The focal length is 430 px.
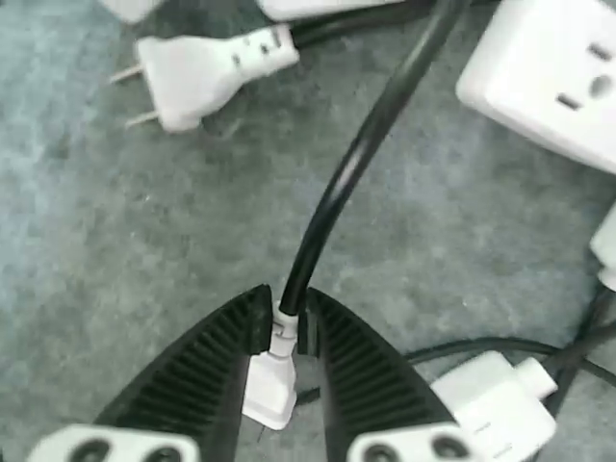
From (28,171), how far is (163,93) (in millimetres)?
57

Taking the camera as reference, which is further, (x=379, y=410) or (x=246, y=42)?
(x=246, y=42)

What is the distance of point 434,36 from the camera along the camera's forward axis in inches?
3.80

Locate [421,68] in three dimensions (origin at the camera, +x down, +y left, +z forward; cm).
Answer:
(-3.7, -2.4, 9.9)

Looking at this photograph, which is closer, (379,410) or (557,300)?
(379,410)

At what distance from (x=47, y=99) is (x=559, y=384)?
0.19 metres

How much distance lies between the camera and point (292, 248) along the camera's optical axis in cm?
14.3

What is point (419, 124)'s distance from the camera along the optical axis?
13.1 centimetres

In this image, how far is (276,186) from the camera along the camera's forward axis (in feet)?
0.45

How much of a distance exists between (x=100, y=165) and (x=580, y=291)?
16.0 centimetres

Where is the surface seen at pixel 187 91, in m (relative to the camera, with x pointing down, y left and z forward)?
(-0.038, 0.035, 0.119)

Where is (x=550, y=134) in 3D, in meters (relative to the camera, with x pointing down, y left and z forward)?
(-0.024, -0.057, 0.106)

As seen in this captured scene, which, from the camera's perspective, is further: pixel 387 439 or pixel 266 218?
pixel 266 218

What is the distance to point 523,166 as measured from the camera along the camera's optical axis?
13.3cm

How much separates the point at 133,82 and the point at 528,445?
0.17 metres

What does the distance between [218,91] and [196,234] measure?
0.05 meters

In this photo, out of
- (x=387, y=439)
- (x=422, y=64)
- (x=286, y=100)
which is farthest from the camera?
(x=286, y=100)

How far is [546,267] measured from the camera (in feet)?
0.46

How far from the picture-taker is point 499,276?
0.466 ft

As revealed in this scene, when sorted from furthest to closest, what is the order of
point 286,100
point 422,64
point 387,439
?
point 286,100 → point 422,64 → point 387,439

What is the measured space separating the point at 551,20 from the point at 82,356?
17.6 centimetres

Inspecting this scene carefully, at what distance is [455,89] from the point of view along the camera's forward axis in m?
0.13

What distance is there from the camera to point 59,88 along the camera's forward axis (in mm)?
133
